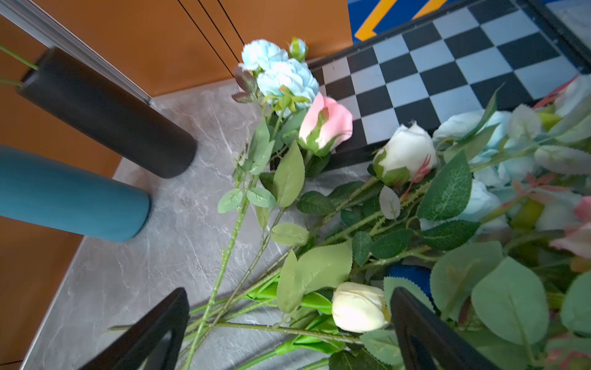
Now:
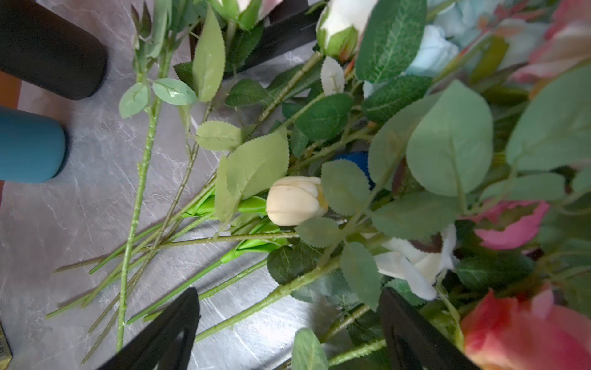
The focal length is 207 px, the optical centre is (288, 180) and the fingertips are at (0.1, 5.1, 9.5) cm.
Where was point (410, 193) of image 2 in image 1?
[475, 327]
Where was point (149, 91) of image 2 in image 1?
[243, 195]
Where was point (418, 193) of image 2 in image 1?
[483, 330]
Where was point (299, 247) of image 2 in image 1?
[362, 356]
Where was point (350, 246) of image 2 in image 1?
out of view
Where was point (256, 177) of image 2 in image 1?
[320, 276]
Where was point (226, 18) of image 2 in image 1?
[306, 149]
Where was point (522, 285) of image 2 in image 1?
out of view
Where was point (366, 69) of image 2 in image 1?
[425, 213]
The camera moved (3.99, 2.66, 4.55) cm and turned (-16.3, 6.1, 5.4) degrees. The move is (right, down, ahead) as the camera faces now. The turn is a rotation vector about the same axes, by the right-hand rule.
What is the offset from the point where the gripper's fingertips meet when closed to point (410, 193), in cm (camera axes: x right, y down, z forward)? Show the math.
Match in image 1: (475, 327)
Lens distortion: small, but non-square pixels can throw off triangulation
Estimated depth ≈ 10.6 cm
Right of the camera = (x - centre x) · depth / focal length = (410 - 288) · 10.6 / 207 = 6.2 cm
Down from the camera = (y - centre y) · depth / focal length = (193 - 180) · 10.6 / 207 = 0.7 cm
From the fingertips = (right, down, depth) - fingertips = (6.2, 0.7, 10.6) - (0.1, 5.1, 9.5) = (6.1, -4.4, 1.1) cm
Between the fingers? no
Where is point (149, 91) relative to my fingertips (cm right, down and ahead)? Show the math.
Match in image 1: (243, 195)
Lens distortion: small
With the camera's turn undone = (243, 195) rotated by (16.3, -6.1, -5.4) degrees = (217, 141)
Disparity in x = 217 - 149 = 68 px
Pixels from centre = 217 - 288 = -71 px
Depth = (focal length · move right - pixels from centre · move ahead) / disparity = (207 · 3.99 - (-71) · 4.55) / 68 = (825.93 - (-323.05)) / 68 = 1148.98 / 68 = 16.9 cm
Right of the camera ≈ -11.4 cm
Down from the camera ≈ -6.8 cm
From the fingertips = (right, down, depth) - fingertips = (-11.4, -6.8, 16.9) - (0.1, 5.1, 9.5) = (-11.5, -11.9, 7.4) cm
Between the fingers? no
